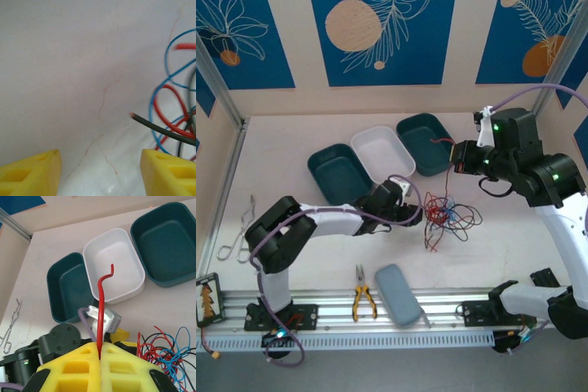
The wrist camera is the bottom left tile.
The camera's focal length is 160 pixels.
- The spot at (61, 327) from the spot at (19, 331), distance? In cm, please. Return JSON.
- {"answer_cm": 47.7}
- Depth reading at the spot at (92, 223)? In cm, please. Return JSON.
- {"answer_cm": 68.3}
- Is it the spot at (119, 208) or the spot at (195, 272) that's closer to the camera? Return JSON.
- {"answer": "spot at (195, 272)"}
